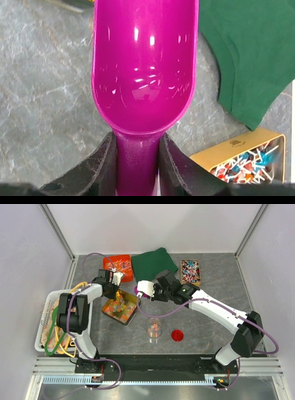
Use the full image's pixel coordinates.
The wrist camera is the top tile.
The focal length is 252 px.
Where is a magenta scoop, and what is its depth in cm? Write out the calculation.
Pixel: (144, 45)
Edge pixels: (94, 101), (189, 104)
Size in the image = √((189 - 94)² + (104 - 101)²) = 95 px
Physical size ≈ 5.2 cm
Distance from the camera = focal length · physical size / size in the image = 252 · 5.2 / 95 = 13.8 cm
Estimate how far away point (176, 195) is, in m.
0.067
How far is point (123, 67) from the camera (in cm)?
14.7
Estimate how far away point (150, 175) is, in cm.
13.6
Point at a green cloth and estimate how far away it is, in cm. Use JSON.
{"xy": [258, 33], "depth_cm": 41.7}
